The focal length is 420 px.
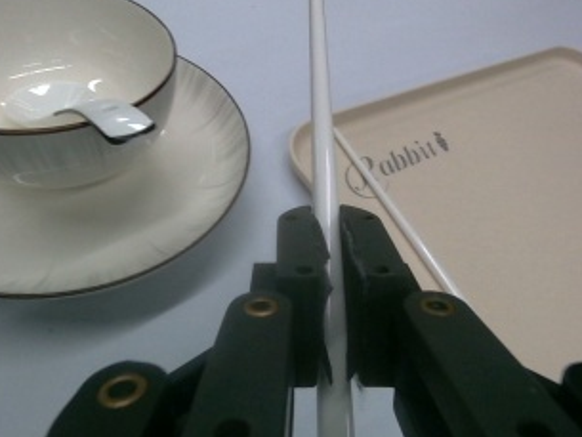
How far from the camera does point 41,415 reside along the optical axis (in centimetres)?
16.2

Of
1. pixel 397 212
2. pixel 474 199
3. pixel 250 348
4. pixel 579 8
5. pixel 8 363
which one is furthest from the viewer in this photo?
pixel 579 8

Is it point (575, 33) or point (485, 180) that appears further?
point (575, 33)

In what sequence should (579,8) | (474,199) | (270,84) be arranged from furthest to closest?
(579,8) → (270,84) → (474,199)

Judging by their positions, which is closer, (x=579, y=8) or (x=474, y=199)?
(x=474, y=199)

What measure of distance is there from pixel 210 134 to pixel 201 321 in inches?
4.37

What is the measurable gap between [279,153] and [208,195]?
0.07m

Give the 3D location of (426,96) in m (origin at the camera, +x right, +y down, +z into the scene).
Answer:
(0.110, -0.099, 0.335)

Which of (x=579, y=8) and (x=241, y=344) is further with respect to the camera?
(x=579, y=8)

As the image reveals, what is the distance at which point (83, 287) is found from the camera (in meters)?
0.17

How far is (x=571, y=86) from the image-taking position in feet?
1.31

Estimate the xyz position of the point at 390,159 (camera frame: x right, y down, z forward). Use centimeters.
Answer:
(6.9, -4.1, 28.8)

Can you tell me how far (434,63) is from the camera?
0.38 meters

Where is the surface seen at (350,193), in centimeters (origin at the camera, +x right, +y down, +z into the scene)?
(3.7, -1.6, 26.1)

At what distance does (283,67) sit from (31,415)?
27.6cm

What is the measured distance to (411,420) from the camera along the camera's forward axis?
0.225 feet

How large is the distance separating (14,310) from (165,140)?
119 mm

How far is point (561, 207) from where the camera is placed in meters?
0.29

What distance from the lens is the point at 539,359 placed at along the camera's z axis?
220 mm

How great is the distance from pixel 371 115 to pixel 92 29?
19.0 cm

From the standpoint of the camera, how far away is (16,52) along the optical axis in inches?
8.39

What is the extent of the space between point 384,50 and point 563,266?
23.2 cm

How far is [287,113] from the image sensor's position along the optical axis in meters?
0.30
